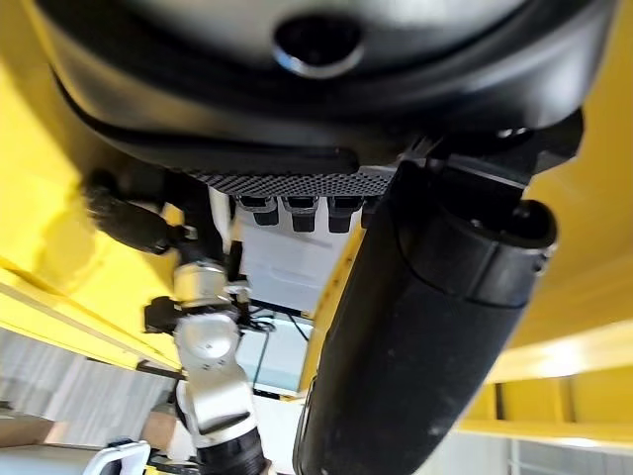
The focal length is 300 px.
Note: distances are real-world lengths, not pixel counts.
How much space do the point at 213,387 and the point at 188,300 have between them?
0.292 feet

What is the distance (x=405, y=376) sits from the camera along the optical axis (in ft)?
0.237

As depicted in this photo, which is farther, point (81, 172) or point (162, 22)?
point (81, 172)

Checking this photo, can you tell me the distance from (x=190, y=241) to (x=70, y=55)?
291mm

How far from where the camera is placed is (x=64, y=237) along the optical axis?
29.6 centimetres

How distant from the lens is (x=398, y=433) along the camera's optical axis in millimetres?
79

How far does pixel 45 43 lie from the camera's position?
0.166 ft

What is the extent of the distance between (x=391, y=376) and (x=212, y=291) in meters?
0.278

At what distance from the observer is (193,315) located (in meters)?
0.303

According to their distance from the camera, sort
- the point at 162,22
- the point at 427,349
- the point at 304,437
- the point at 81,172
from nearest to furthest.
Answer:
the point at 162,22
the point at 427,349
the point at 304,437
the point at 81,172

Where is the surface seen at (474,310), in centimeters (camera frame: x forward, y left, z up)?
(6.2, -2.9, -1.3)

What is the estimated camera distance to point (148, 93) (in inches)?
2.11

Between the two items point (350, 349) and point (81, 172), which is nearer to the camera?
point (350, 349)

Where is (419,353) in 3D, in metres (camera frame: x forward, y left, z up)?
(0.069, -0.020, -0.024)

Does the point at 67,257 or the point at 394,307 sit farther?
the point at 67,257

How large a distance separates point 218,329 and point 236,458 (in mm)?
124

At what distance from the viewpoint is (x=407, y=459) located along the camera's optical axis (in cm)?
8.4

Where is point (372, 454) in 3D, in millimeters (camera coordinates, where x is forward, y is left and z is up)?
(84, -11, -57)

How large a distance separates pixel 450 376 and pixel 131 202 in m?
0.346

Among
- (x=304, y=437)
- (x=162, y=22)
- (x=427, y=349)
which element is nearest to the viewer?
(x=162, y=22)

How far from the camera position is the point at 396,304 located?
0.066 m

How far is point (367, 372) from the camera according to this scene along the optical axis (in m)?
0.075
